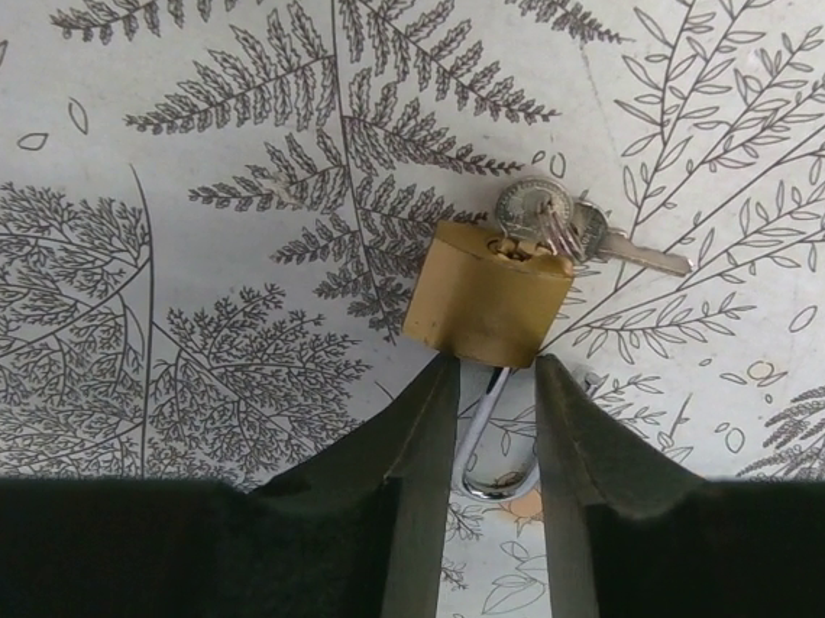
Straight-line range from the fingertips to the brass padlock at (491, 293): twenty-nine millimetres.
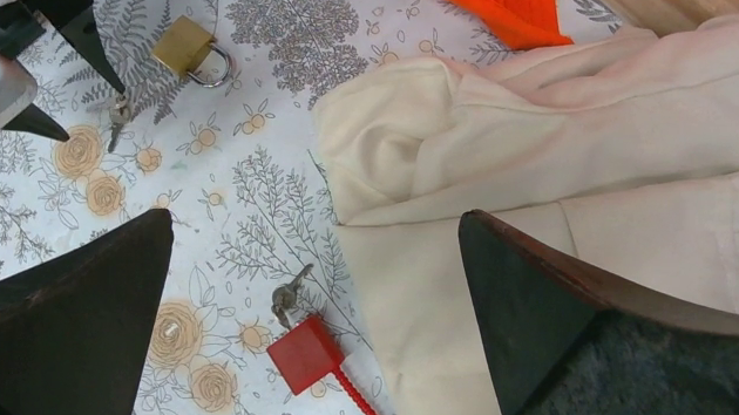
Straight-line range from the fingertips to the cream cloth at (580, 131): one hundred thirty-six millimetres.
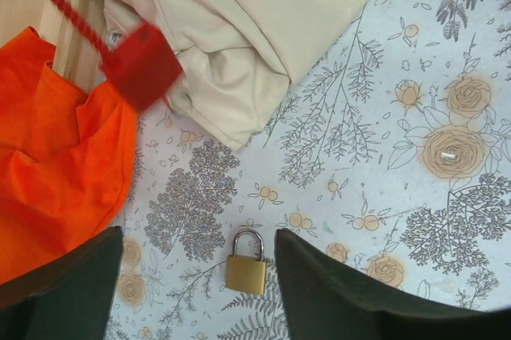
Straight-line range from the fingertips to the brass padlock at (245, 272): one hundred eighty-three millimetres.
